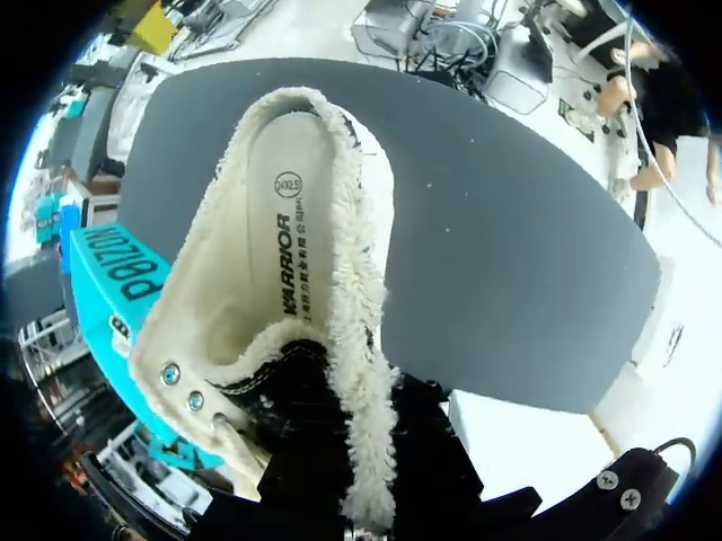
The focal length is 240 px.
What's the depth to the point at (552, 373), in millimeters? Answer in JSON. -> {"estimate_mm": 266}
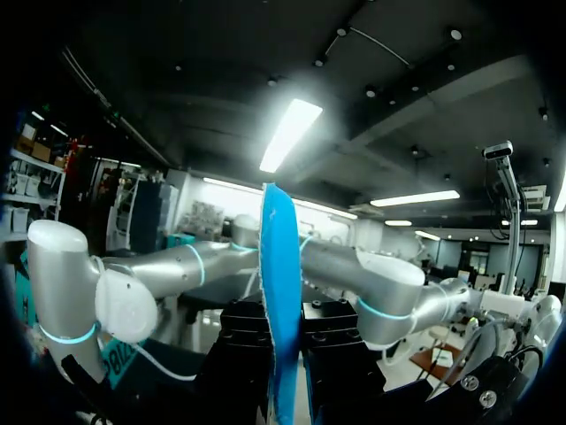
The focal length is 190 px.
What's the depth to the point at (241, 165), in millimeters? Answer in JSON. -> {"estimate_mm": 4907}
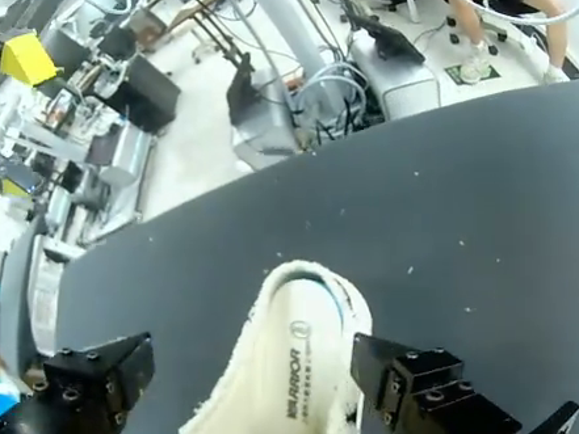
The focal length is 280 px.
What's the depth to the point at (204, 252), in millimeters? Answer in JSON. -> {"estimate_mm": 277}
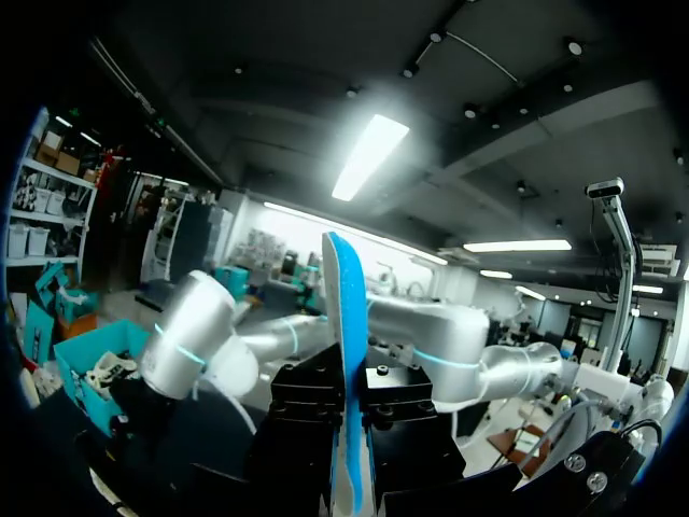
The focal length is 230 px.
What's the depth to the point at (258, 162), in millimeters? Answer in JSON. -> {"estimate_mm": 4289}
